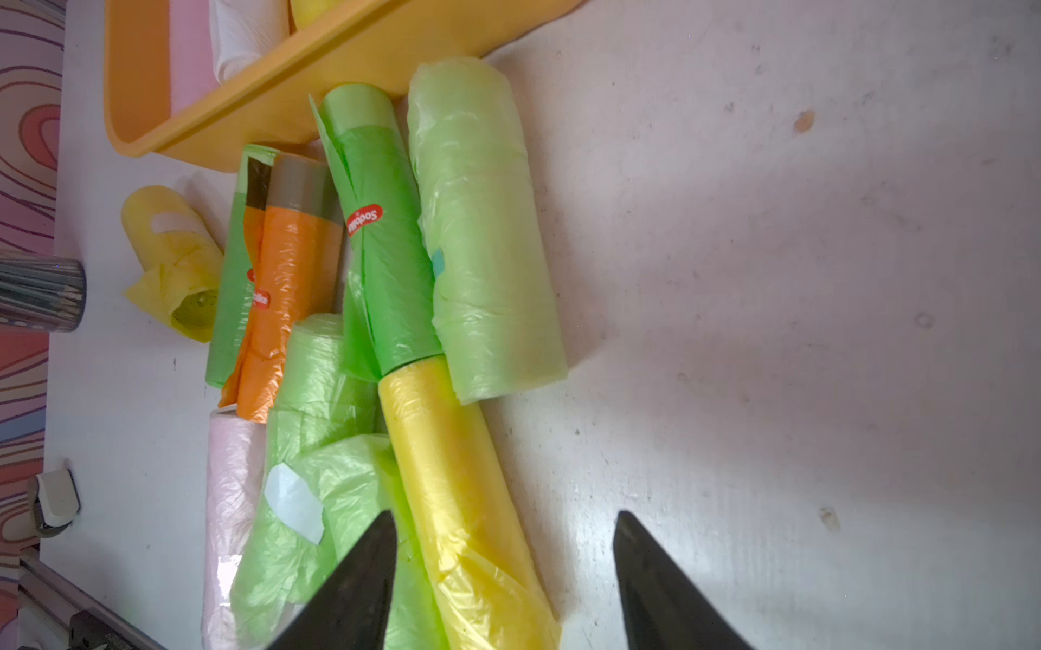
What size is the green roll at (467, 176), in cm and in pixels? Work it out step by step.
Physical size ≈ 13.4 cm
Edge pixels: (445, 59), (510, 393)
Apparent size = √((510 − 445)² + (393 − 59)²) = 340 px
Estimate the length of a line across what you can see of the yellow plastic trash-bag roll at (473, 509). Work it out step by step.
Physical size ≈ 4.3 cm
Edge pixels: (417, 530), (509, 496)
Apparent size = √((509 − 417)² + (530 − 496)²) = 98 px
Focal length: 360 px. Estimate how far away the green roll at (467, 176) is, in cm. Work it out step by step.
Distance from the camera = focal length × physical size / apparent size = 360 × 13.4 / 340 = 14.2 cm
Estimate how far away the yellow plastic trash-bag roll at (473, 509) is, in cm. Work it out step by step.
Distance from the camera = focal length × physical size / apparent size = 360 × 4.3 / 98 = 15.8 cm
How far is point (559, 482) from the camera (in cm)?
17.5
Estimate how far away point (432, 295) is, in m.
0.178
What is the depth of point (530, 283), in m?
0.152
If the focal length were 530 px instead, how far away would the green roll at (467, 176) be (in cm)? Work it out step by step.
Distance from the camera = focal length × physical size / apparent size = 530 × 13.4 / 340 = 20.9 cm
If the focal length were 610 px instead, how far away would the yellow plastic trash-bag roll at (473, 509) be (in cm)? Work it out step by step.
Distance from the camera = focal length × physical size / apparent size = 610 × 4.3 / 98 = 26.8 cm
